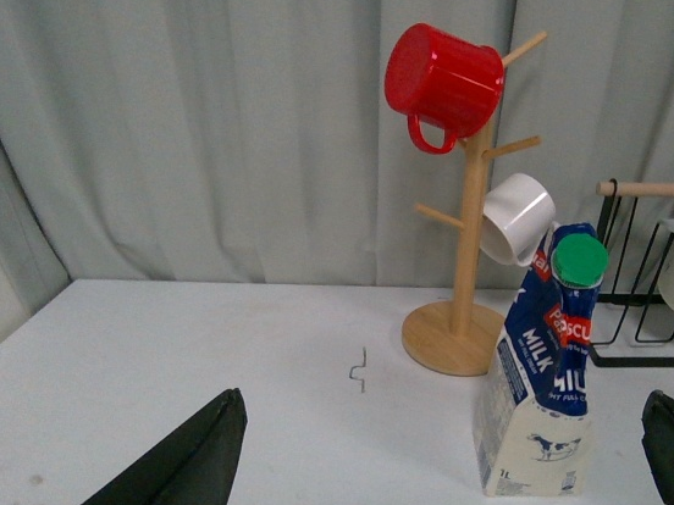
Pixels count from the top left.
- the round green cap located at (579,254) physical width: 3 centimeters
